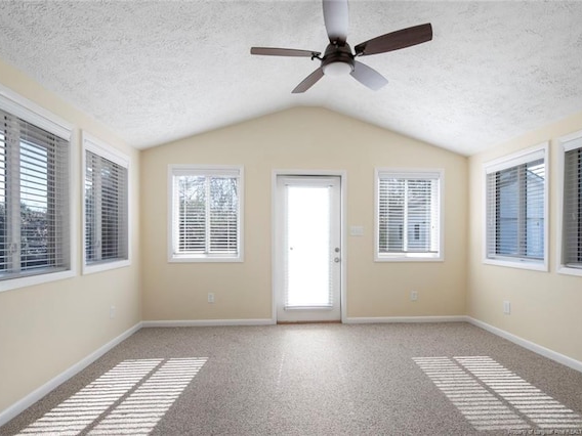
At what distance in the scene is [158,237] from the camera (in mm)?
4502

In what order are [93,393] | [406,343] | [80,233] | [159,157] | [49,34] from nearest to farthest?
[49,34]
[93,393]
[80,233]
[406,343]
[159,157]

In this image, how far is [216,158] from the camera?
4.56 m

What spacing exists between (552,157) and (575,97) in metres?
0.66

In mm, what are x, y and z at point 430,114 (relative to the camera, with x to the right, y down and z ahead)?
(1595, -1186, 3904)

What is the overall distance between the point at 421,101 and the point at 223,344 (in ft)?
11.2

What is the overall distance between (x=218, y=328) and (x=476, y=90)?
3.94 metres

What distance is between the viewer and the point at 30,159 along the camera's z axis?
254 centimetres

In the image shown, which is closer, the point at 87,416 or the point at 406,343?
the point at 87,416

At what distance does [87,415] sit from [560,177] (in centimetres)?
445

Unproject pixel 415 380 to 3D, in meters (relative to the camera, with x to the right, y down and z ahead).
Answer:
(1.04, 1.36, 2.87)

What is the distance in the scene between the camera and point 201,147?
4555 millimetres

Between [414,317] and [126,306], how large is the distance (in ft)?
12.2

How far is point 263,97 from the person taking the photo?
13.2 feet

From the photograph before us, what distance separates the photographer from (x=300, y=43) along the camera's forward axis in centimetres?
303

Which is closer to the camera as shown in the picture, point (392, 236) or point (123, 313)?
point (123, 313)

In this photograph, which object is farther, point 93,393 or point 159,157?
point 159,157

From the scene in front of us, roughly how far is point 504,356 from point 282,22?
12.3ft

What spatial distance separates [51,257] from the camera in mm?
2834

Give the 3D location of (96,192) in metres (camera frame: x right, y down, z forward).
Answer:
(-2.00, -0.26, 3.51)

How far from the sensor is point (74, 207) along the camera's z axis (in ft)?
9.99

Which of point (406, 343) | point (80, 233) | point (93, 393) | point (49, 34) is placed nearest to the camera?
point (49, 34)

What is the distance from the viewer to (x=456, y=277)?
4.76m
